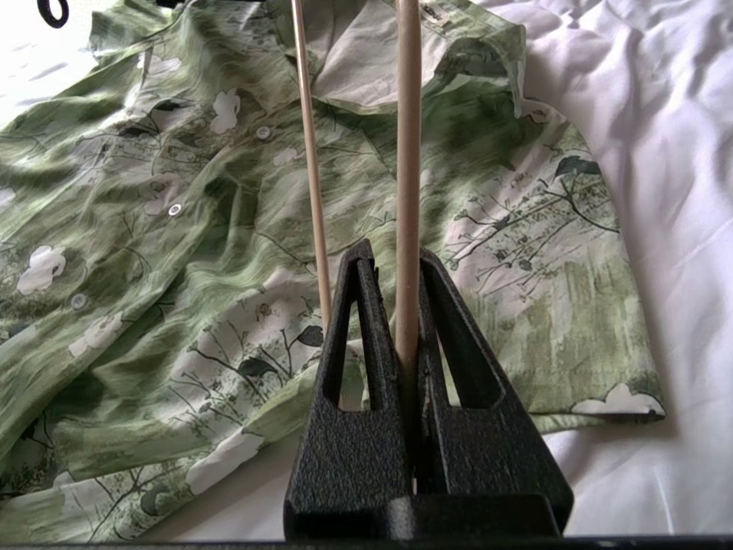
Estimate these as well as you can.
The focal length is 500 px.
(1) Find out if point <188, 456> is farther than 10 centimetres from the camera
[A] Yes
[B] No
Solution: A
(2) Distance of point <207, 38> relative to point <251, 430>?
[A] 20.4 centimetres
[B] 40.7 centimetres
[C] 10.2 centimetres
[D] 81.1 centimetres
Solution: B
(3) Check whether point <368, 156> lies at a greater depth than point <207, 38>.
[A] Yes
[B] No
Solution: B
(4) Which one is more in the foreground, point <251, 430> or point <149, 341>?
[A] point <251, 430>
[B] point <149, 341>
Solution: A
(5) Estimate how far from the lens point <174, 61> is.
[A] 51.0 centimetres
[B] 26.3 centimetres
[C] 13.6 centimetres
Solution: A
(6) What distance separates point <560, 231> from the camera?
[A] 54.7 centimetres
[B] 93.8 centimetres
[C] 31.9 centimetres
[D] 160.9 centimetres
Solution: C
